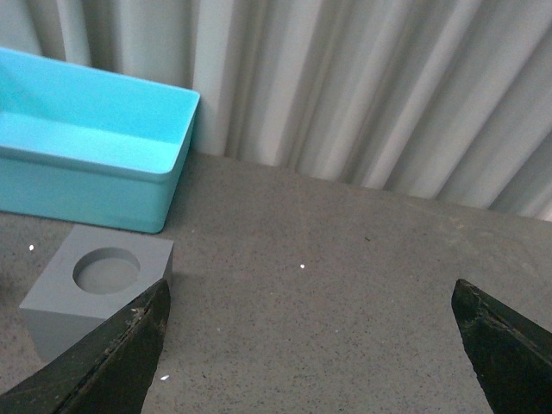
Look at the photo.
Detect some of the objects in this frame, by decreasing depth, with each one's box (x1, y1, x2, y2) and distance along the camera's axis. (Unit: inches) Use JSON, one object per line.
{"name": "turquoise bin", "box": [0, 47, 199, 233], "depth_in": 20.7}
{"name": "gray block", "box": [20, 225, 173, 361], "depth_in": 11.4}

